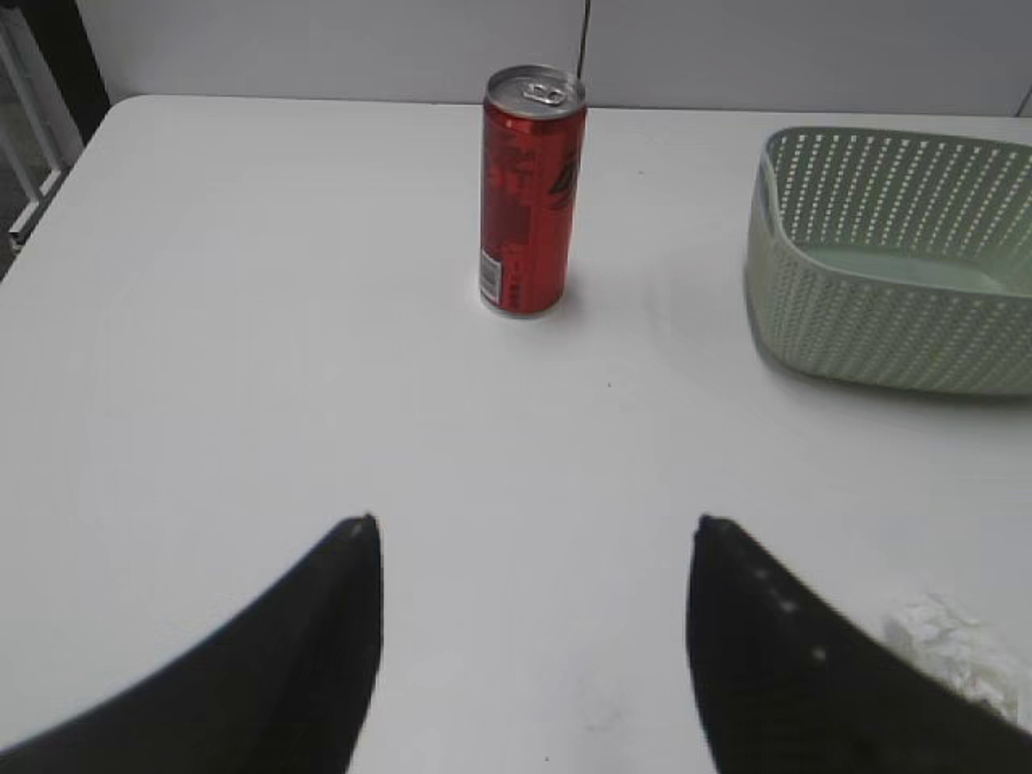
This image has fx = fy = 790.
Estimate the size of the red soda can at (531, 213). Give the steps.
True size ≈ 15.2 cm
Edge pixels: (529, 313), (536, 67)
Size in pixels = √((536 - 529)² + (313 - 67)²) = 246 px
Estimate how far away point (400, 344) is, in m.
0.501
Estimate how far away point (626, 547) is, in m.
0.404
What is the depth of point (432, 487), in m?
0.425
